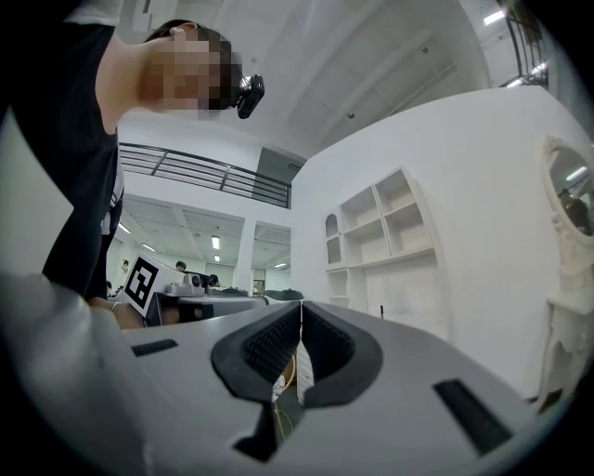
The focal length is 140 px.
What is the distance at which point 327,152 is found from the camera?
2.304 meters

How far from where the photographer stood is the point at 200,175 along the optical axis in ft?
8.471

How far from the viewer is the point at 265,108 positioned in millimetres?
3452

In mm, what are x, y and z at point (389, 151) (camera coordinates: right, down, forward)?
(933, -891, 1211)

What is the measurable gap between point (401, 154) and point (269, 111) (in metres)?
4.461

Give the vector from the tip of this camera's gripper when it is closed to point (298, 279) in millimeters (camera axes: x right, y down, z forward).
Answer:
(-35, 703, 2255)

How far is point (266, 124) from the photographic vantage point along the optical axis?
3.894 meters

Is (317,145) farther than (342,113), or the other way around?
(317,145)

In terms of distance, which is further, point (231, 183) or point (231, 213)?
point (231, 183)

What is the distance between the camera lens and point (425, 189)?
878 mm

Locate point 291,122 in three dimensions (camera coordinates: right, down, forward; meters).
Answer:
(-0.301, -3.792, 3.965)

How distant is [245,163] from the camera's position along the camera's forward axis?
3378 mm

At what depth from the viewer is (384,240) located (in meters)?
1.150

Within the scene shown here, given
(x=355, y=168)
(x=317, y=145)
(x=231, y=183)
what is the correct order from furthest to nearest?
(x=317, y=145) > (x=231, y=183) > (x=355, y=168)

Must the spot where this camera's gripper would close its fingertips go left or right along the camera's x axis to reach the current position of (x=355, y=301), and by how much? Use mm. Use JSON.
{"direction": "right", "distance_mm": 460}

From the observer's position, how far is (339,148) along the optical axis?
2.014m

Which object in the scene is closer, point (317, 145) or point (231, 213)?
point (231, 213)

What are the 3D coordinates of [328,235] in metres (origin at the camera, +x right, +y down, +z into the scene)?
(0.289, 0.002, 1.475)

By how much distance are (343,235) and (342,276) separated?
1.244ft

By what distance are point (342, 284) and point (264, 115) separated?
17.073 ft

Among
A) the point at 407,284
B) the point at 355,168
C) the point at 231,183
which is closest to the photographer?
the point at 407,284

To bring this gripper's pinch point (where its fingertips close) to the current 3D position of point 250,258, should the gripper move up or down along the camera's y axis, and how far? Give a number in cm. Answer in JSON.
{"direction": "down", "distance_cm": 35.8}

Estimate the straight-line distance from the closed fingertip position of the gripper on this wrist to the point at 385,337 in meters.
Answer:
0.071

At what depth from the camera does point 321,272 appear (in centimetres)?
185.5

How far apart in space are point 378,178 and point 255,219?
2193 mm

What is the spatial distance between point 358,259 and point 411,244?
1.613ft

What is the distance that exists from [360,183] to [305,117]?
4035mm
